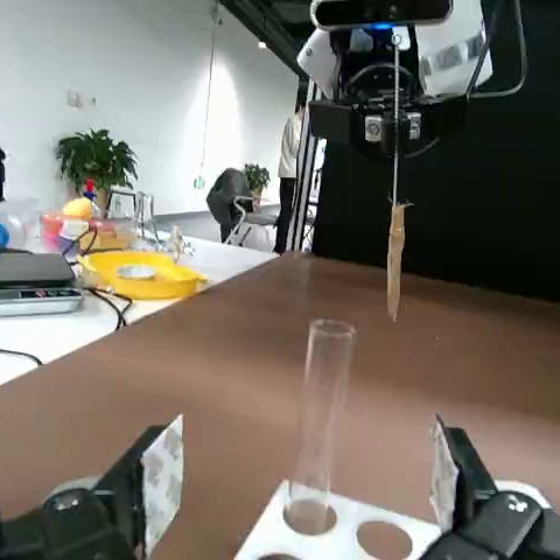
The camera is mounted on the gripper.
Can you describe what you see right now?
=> My open gripper is facing a clear tube standing in a white holder on a brown table, with another robot arm holding a thin rod on the right and a cluttered white table and plants in the background.
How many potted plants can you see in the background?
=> Two.
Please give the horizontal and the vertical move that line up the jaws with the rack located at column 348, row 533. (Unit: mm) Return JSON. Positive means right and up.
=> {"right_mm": 14, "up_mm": -52}
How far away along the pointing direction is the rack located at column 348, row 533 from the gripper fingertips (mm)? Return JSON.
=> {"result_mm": 19}
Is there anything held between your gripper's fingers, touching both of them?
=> No, nothing is.
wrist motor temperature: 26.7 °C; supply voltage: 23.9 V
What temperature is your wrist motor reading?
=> My wrist motor is reading 26.7 °C.
